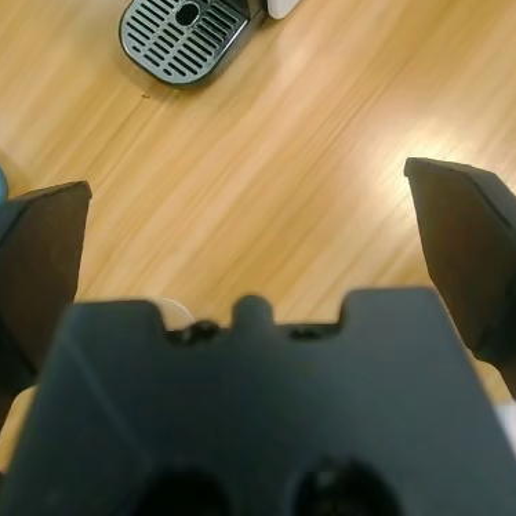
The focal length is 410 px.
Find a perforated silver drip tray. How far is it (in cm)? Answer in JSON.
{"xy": [177, 29], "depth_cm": 30.6}
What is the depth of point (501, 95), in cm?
30.3
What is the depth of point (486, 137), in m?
0.30
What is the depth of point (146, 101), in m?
0.33
